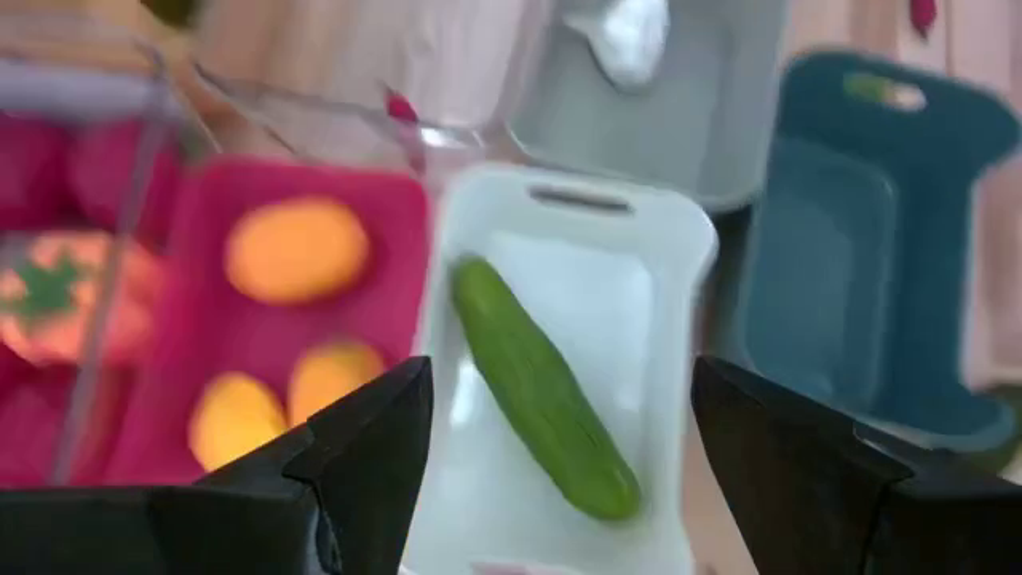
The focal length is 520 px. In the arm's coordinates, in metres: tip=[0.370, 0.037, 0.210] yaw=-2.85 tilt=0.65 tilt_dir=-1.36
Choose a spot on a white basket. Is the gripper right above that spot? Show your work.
White basket: at (671, 254)
Spot straight below the gripper: (517, 424)
Error right in the picture ~ 0.088 m
Error up in the picture ~ 0.095 m
Picture right, in the arm's axes = (cos(yaw), sin(yaw)) = (cos(-2.85), sin(-2.85)) = (-0.958, -0.287)
Picture up, in the arm's axes = (-sin(yaw), cos(yaw)) = (0.287, -0.958)
Move = error right * picture right + error up * picture up = 0.088 * (-0.958, -0.287) + 0.095 * (0.287, -0.958) = (-0.057, -0.116) m
Goal = tip + move = (0.370, 0.037) + (-0.057, -0.116) = (0.313, -0.079) m
Distance to move = sqrt((-0.057)**2 + (-0.116)**2) = 0.129 m
Lined up (within 0.02 m)? 0.129 >= 0.02, so no
